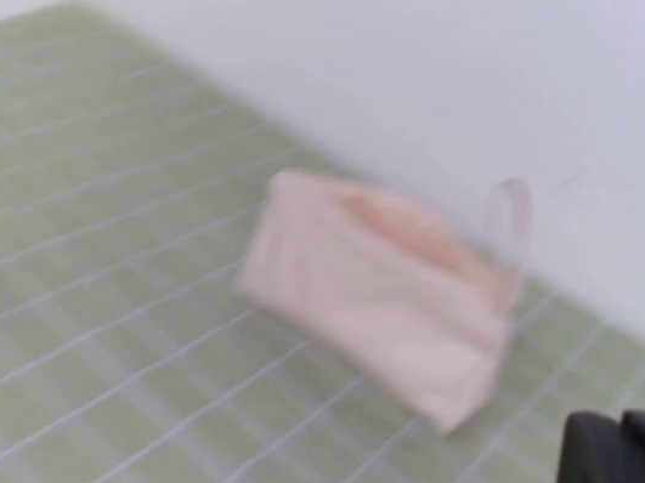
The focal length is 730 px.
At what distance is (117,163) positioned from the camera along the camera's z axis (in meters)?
0.625

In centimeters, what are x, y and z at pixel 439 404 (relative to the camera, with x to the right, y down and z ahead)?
(7.3, 10.3, 46.0)

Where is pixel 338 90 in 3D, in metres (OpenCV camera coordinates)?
(0.015, -0.146, 0.712)

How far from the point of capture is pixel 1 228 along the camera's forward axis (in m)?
0.529

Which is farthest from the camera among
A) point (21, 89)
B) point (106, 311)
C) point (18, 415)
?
point (21, 89)

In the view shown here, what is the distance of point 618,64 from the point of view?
0.542 m

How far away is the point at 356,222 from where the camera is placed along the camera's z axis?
0.476m

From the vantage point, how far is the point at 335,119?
72.7 cm

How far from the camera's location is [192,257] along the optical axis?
21.70 inches

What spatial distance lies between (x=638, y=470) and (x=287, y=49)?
2.240 ft

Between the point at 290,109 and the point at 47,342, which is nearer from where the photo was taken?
the point at 47,342

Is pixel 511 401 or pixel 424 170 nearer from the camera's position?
pixel 511 401

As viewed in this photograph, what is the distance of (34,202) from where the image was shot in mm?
562

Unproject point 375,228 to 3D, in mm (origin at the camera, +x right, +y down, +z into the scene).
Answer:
(38, -9, 513)

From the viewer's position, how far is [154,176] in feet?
2.039

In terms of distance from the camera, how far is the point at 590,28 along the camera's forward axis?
54.5cm

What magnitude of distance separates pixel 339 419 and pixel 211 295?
13.3 centimetres

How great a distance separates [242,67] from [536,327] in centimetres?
41.1

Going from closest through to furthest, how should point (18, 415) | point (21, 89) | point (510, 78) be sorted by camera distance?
1. point (18, 415)
2. point (510, 78)
3. point (21, 89)

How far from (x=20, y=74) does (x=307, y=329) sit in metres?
0.410

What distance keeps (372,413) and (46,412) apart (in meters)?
0.198

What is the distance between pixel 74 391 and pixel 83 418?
0.020m

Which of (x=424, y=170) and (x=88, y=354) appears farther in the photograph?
(x=424, y=170)
